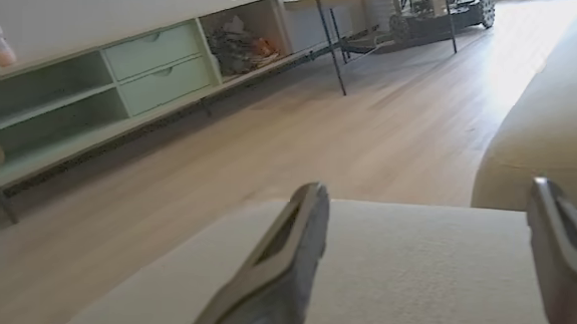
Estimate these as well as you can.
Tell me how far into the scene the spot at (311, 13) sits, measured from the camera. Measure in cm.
Roughly 247.5 cm from the viewpoint.
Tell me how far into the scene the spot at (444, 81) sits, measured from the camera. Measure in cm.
Roughly 188.3 cm from the viewpoint.
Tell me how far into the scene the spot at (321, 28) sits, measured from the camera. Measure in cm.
Roughly 251.6 cm from the viewpoint.
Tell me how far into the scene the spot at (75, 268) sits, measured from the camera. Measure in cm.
Roughly 150.1 cm from the viewpoint.
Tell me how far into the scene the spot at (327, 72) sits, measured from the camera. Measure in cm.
Roughly 259.6 cm from the viewpoint.
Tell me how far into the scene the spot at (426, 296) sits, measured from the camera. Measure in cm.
Roughly 35.5 cm from the viewpoint.
